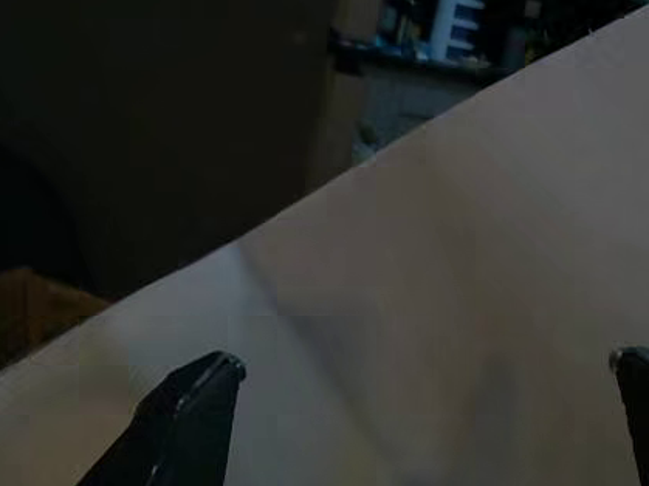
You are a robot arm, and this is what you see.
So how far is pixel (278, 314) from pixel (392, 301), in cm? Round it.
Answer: 3 centimeters
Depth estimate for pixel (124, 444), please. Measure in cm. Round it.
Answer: 8 centimeters
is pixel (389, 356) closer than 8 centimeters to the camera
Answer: No
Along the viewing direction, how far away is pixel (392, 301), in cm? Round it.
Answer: 16 centimeters
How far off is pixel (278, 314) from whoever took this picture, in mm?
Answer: 158 millimeters
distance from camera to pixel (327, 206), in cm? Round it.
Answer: 16 centimeters
